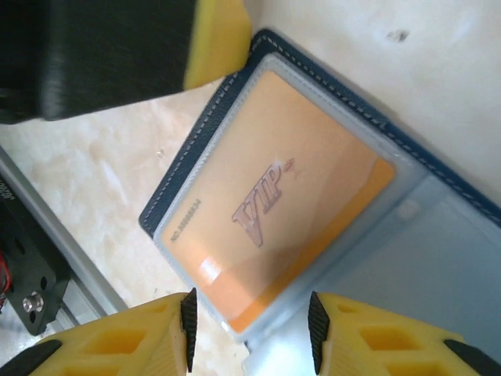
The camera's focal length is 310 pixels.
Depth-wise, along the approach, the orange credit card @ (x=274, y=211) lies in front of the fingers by 1.2 inches.
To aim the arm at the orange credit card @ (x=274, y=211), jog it 0.3 inches to the right and 0.6 inches up.
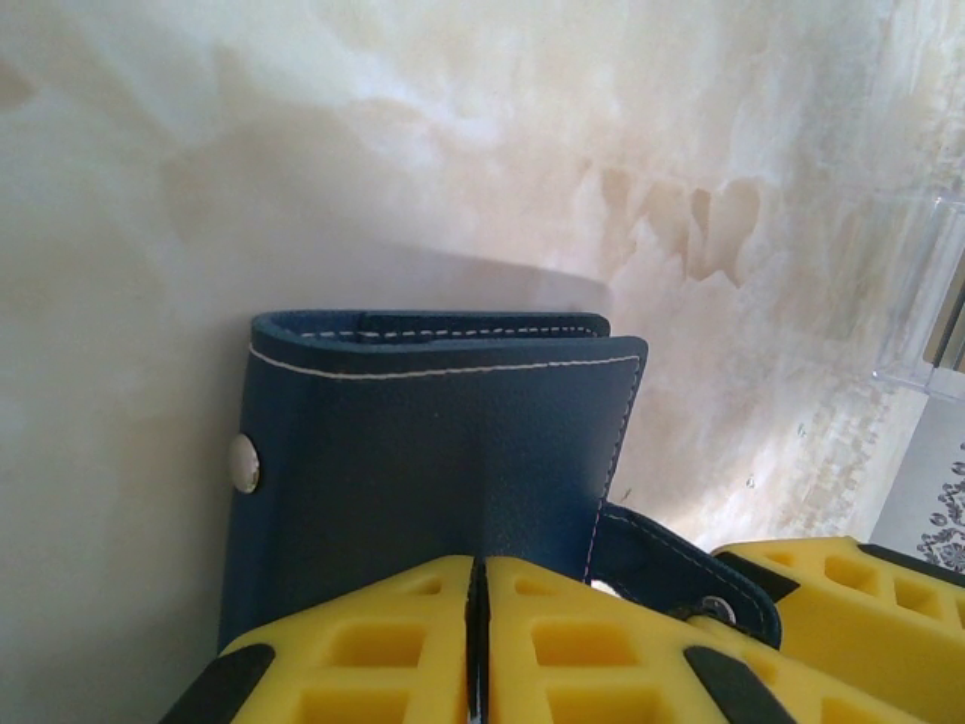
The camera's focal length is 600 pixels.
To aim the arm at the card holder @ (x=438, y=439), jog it 0.2 inches to the left and 1.1 inches up.
